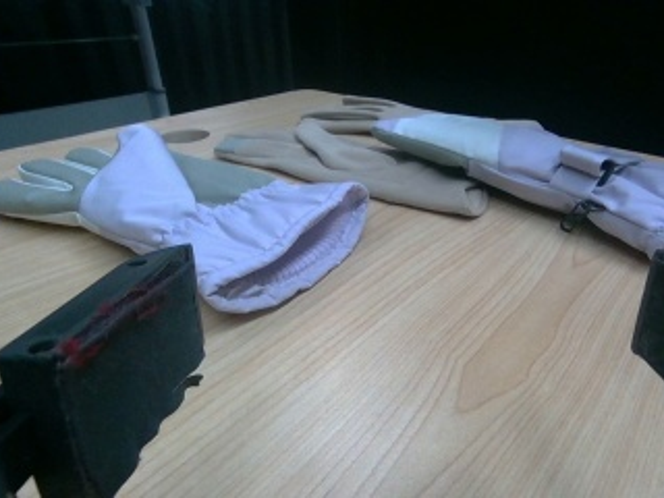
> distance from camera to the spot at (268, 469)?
It's about 14.5 centimetres away.
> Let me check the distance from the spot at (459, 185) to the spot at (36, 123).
Approximately 106.4 centimetres.
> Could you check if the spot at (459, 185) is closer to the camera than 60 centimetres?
Yes.
